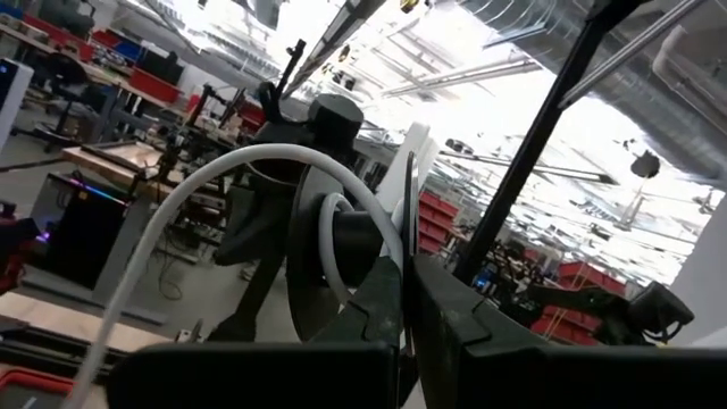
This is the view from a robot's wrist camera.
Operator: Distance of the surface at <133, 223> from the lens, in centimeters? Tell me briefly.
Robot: The distance between the lens and the surface at <133, 223> is 210.1 centimeters.
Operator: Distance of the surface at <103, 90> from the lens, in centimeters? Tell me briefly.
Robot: The distance between the lens and the surface at <103, 90> is 421.8 centimeters.
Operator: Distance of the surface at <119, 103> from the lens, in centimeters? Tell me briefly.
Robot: The distance between the lens and the surface at <119, 103> is 418.4 centimeters.
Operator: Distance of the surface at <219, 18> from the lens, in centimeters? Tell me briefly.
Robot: The distance between the lens and the surface at <219, 18> is 486.3 centimeters.
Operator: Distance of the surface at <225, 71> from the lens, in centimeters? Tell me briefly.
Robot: The distance between the lens and the surface at <225, 71> is 496.4 centimeters.
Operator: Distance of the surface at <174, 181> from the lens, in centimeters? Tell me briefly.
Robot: The distance between the lens and the surface at <174, 181> is 212.7 centimeters.
